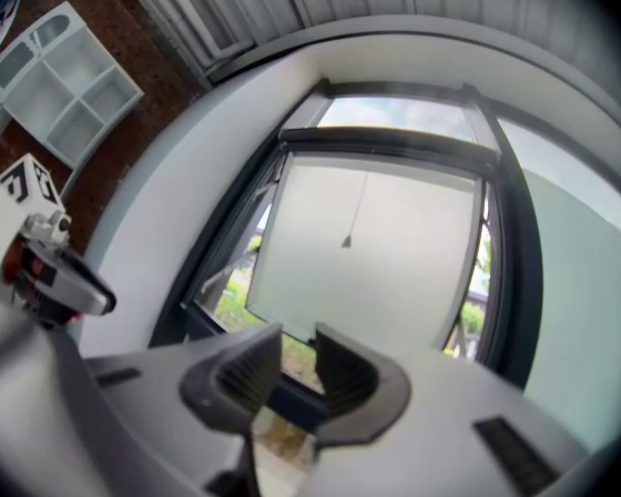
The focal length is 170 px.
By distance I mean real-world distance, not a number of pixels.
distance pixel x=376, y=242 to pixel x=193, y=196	0.649 metres
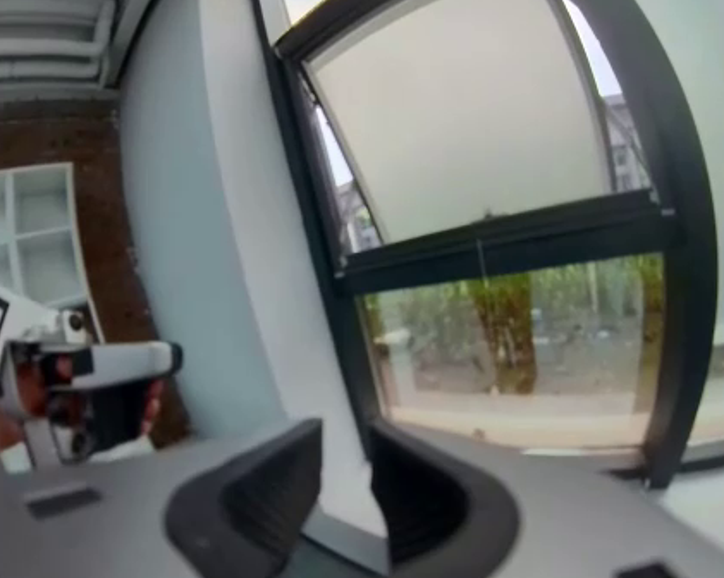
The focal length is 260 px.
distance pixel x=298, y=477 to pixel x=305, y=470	0.006 metres
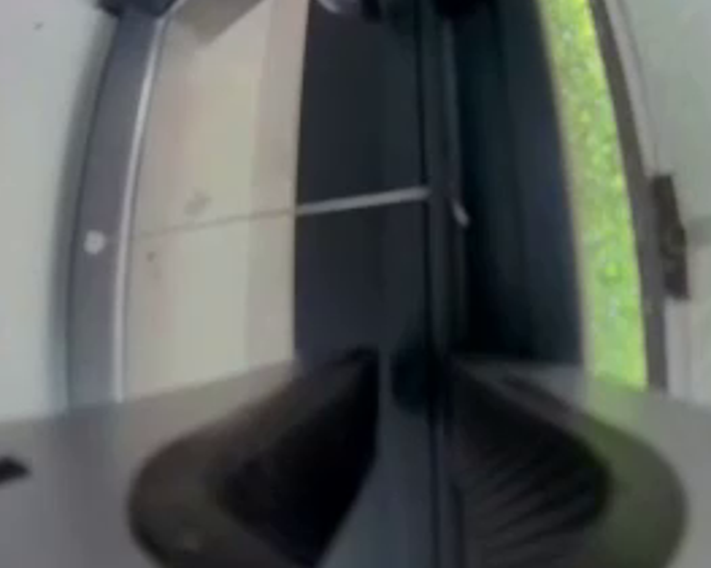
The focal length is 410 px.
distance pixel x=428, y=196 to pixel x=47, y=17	0.808 metres
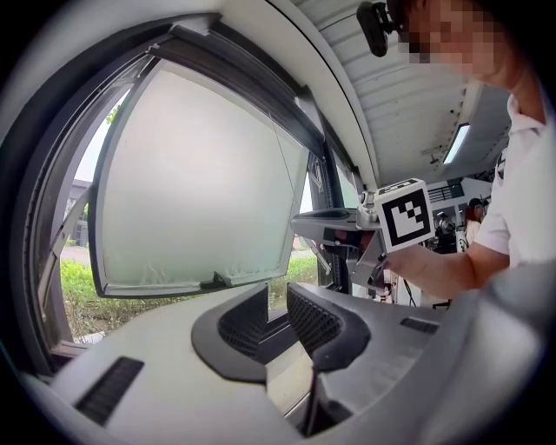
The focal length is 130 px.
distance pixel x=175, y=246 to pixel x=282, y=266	0.534 metres
